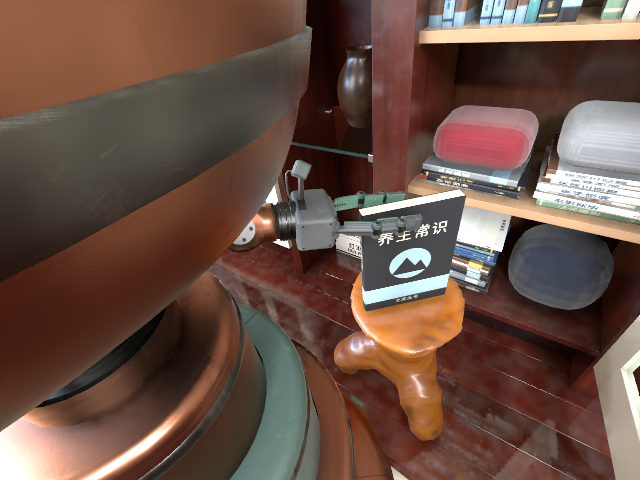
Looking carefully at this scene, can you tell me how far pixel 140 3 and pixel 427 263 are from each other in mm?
626

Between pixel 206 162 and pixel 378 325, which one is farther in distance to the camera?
pixel 378 325

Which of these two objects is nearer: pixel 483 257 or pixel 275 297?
pixel 483 257

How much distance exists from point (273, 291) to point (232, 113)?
1216 millimetres

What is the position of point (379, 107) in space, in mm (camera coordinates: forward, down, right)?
(683, -289, 130)

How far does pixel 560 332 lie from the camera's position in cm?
78.4

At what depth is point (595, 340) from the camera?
2.487 ft

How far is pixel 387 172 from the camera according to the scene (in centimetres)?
77.0

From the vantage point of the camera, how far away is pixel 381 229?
48.4 cm

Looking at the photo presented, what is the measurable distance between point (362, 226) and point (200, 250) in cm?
41.0

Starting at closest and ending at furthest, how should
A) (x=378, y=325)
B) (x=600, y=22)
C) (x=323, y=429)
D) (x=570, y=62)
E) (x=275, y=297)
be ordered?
(x=323, y=429) < (x=600, y=22) < (x=378, y=325) < (x=570, y=62) < (x=275, y=297)

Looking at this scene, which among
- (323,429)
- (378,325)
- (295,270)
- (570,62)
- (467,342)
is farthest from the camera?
(295,270)

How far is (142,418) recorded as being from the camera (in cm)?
20.8

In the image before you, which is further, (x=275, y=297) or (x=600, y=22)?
(x=275, y=297)

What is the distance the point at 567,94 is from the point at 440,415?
828mm

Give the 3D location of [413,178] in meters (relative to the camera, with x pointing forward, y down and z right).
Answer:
(0.806, -0.158, 0.241)

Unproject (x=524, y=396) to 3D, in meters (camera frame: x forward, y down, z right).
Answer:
(0.855, 0.428, 0.559)

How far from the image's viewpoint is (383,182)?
795 mm

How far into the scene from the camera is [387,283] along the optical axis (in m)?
0.637

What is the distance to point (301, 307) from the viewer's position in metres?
1.174

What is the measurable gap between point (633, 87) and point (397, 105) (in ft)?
1.682

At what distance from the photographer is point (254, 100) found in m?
0.075

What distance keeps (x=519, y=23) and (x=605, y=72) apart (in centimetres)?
33.8
